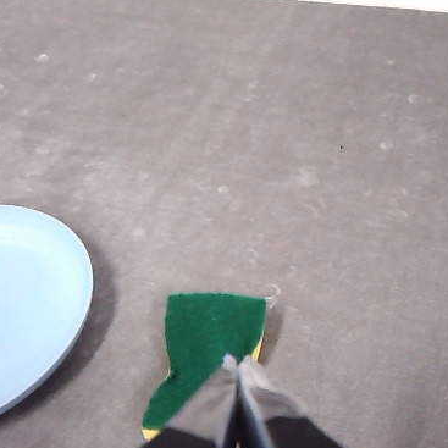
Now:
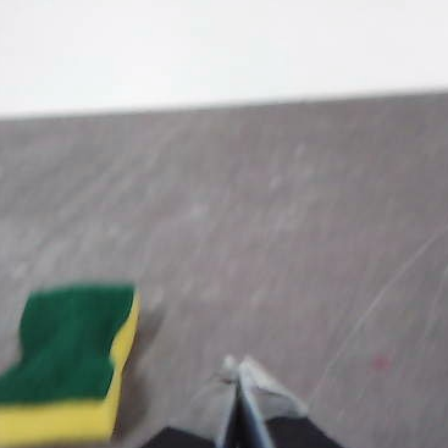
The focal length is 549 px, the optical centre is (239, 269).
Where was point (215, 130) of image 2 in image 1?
[318, 45]
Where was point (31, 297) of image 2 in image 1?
[171, 294]
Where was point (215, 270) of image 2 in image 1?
[329, 264]
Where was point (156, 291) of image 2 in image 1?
[274, 285]
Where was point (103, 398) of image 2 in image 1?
hidden
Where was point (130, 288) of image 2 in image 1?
[261, 301]
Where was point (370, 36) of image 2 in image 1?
out of view
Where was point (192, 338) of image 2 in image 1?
[312, 348]
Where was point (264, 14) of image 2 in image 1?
out of view
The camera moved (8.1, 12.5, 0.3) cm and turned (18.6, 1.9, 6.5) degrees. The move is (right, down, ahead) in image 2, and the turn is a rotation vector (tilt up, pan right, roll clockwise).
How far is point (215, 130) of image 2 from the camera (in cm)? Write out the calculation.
In image 1: (318, 45)
Lens distortion: small
With the camera's turn undone = (318, 45) rotated by (-18.6, -1.9, -6.5) degrees = (280, 229)
Parallax in y = 229 - 130 = 99 px
Pixels from centre = 229 - 269 = -40 px
Depth = (focal length * move down - pixels from centre * move ahead) / parallax = (549 * 12.5 - (-40) * 0.3) / 99 = (6862.5 - (-12)) / 99 = 6874.5 / 99 = 69.4 cm
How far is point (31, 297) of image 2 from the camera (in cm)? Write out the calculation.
In image 1: (171, 294)
Lens distortion: small
With the camera's turn undone = (171, 294) rotated by (-18.6, -1.9, -6.5) degrees = (161, 492)
Parallax in y = 492 - 297 = 195 px
Pixels from centre = 492 - 269 = 223 px
Depth = (focal length * move down - pixels from centre * move ahead) / parallax = (549 * 12.5 - 223 * 0.3) / 195 = (6862.5 - 66.9) / 195 = 6795.6 / 195 = 34.8 cm
